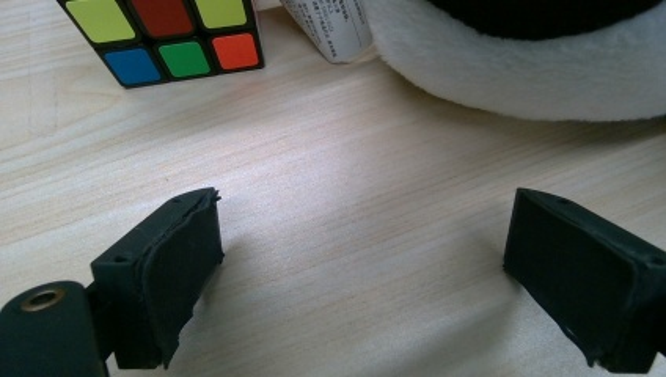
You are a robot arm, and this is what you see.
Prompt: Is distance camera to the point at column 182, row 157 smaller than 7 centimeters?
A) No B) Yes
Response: A) No

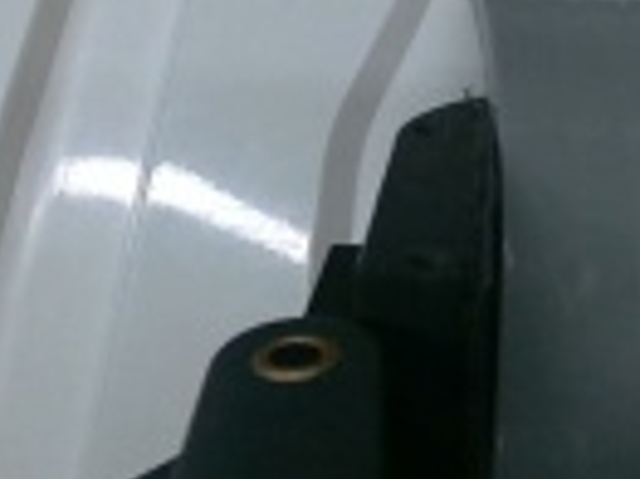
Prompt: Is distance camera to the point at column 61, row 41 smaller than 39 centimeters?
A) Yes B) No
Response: A) Yes

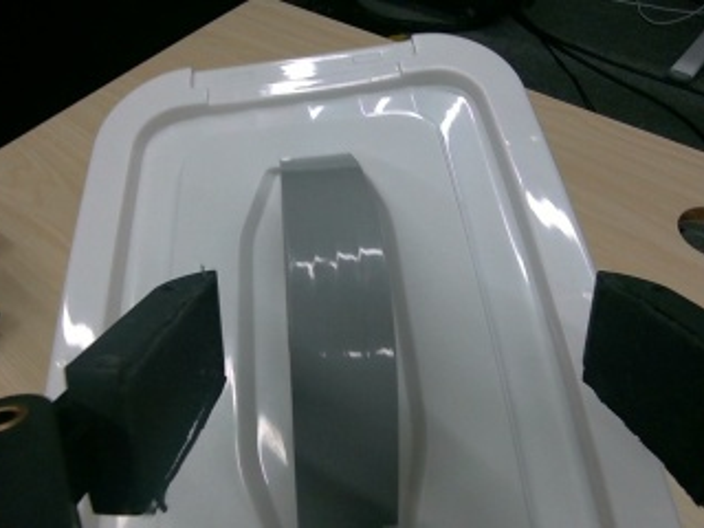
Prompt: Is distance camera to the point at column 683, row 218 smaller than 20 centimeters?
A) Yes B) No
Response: B) No

